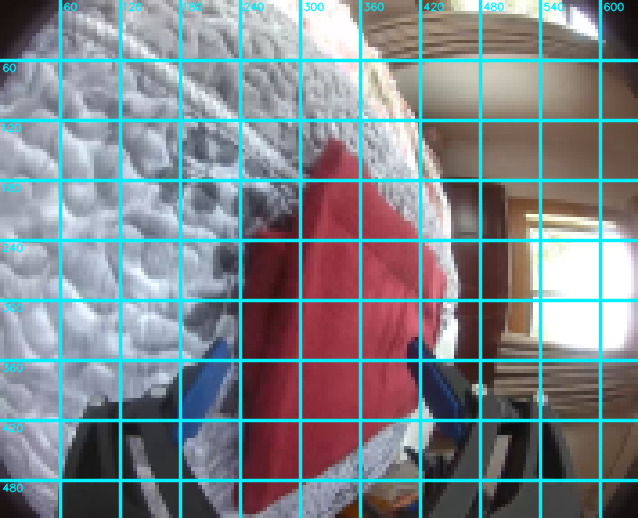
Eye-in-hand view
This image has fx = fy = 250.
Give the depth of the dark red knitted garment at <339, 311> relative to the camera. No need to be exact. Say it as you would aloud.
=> twenty centimetres
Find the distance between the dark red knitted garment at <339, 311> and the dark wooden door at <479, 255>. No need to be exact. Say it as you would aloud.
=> one hundred fifty-three centimetres
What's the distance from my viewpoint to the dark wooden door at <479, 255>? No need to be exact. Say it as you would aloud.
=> one hundred thirty-three centimetres
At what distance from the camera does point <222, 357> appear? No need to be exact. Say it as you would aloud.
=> eleven centimetres
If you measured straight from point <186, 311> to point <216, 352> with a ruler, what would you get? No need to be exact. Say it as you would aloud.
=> three centimetres
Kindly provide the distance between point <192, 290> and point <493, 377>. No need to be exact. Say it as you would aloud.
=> one hundred sixty-three centimetres
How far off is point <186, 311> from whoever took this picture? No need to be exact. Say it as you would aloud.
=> eleven centimetres
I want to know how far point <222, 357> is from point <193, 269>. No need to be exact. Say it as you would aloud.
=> five centimetres
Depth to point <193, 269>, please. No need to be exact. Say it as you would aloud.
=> eleven centimetres
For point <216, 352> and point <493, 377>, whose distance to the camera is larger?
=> point <493, 377>
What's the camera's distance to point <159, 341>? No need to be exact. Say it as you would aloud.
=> ten centimetres
